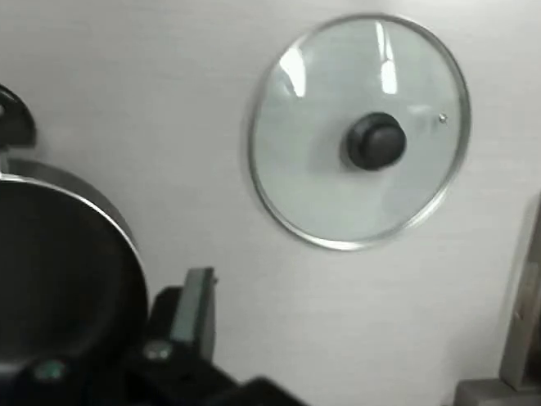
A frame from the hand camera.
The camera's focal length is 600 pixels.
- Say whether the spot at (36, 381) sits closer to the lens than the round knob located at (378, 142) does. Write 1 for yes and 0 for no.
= 1
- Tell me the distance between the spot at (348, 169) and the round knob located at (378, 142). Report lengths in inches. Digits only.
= 2.1
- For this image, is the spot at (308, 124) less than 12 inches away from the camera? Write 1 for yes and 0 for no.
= 0
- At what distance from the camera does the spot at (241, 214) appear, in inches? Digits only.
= 24.3
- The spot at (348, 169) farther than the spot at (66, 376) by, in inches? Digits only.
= 20.9
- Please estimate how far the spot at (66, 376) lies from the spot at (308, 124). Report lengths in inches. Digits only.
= 20.6
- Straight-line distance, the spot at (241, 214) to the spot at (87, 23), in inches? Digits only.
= 9.1
